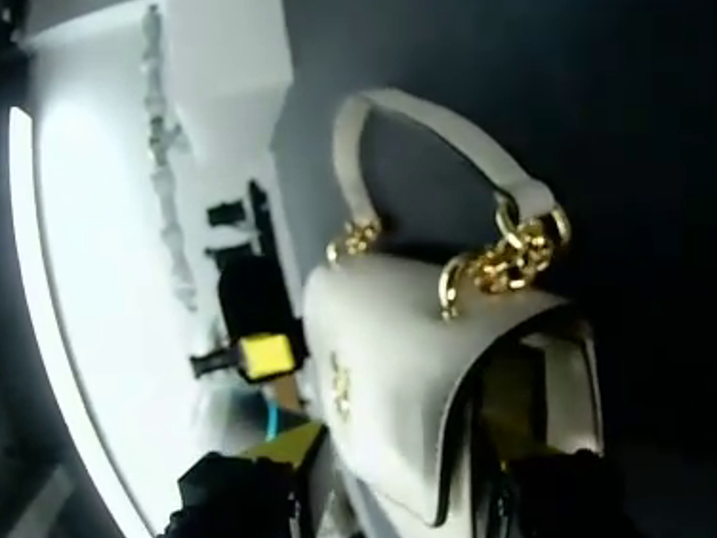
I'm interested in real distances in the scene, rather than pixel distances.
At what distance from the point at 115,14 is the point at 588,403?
11.964 feet

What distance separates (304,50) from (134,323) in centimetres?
227.1

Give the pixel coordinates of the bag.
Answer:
(397, 351)

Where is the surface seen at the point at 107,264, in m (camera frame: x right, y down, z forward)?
(-1.545, -0.031, 2.145)

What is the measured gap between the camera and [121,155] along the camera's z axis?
7.397ft

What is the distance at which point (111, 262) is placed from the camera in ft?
7.031

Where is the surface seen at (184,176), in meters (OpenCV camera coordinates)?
(-0.931, -0.484, 1.969)

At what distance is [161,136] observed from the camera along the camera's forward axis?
1870 mm

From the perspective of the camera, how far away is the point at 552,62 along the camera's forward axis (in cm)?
9.7

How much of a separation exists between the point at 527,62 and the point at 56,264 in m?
2.895

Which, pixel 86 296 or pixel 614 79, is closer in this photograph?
pixel 614 79

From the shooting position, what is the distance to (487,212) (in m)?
0.146

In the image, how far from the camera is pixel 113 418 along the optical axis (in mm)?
2194

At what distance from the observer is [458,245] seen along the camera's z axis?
0.174 meters

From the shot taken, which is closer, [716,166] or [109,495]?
[716,166]

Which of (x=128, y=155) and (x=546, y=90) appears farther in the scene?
(x=128, y=155)

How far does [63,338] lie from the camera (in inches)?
83.10

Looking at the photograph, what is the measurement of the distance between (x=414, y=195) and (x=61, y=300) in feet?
9.097
